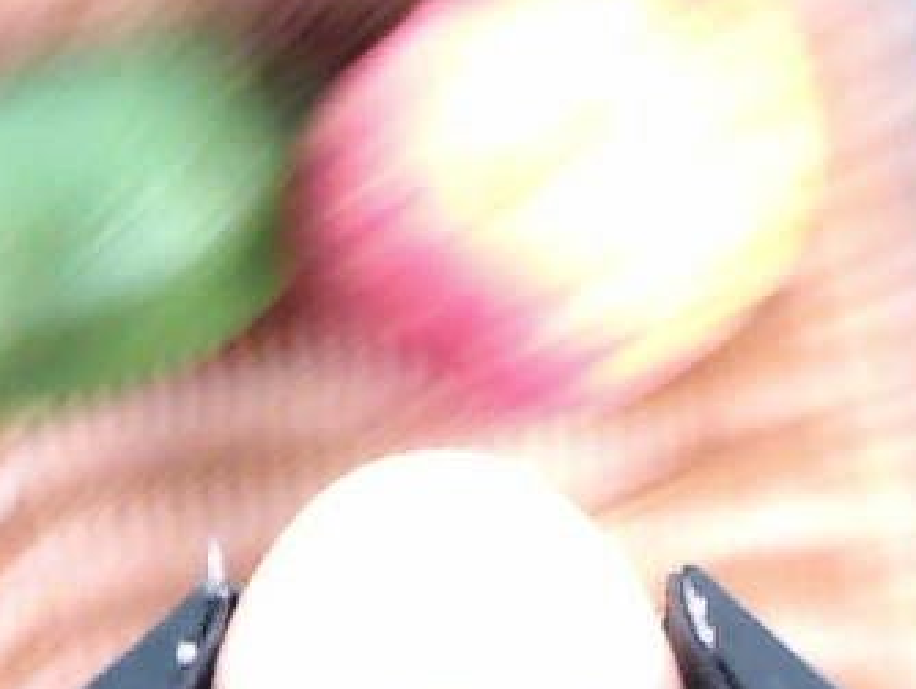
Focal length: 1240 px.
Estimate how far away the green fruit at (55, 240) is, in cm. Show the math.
Real size ≈ 5.3 cm
Endpoints: (21, 72), (87, 392)
Apparent size = √((87 − 21)² + (392 − 72)²) = 327 px
Depth = focal length × real size ÷ apparent size = 1240 × 5.3 ÷ 327 = 20.1 cm
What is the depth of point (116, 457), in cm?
23.7
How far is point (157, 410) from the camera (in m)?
0.239
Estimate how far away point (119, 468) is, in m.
0.237
